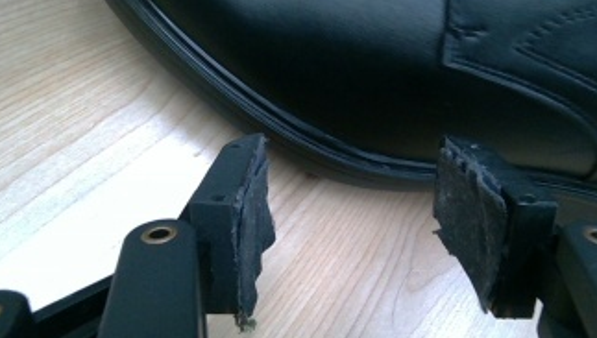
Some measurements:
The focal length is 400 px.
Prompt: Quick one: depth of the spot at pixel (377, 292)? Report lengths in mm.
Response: roughly 150mm

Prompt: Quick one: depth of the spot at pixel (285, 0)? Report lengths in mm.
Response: roughly 122mm

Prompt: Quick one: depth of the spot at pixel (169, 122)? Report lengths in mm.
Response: roughly 152mm

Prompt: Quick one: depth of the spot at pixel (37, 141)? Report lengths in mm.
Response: roughly 137mm

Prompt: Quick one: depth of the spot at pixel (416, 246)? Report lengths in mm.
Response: roughly 162mm

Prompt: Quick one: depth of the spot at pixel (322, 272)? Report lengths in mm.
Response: roughly 147mm

